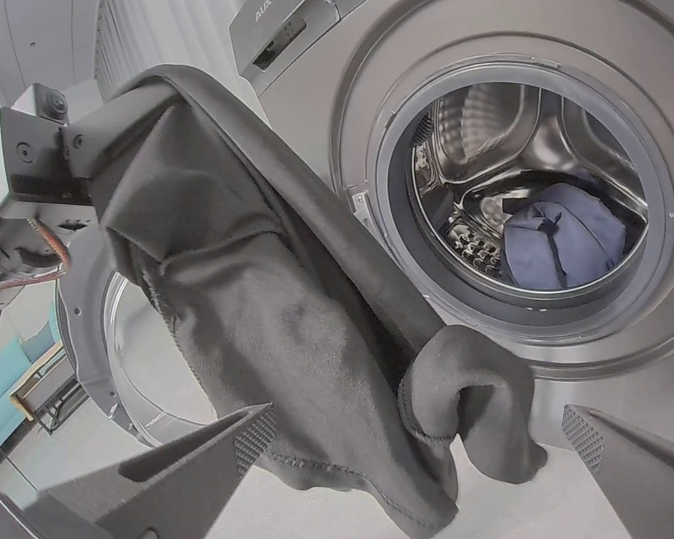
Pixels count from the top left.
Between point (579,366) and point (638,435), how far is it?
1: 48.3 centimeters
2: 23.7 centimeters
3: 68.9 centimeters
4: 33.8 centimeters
4
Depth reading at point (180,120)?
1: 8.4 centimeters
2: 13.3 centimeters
2
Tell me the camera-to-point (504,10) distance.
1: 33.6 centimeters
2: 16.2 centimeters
2
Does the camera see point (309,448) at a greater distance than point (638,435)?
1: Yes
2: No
1
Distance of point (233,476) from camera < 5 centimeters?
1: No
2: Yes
1
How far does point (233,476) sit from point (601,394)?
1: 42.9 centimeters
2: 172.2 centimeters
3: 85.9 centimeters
1
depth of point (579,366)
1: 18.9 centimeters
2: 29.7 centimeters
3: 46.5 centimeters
2
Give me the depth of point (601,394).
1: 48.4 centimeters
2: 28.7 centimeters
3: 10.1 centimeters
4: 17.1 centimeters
2
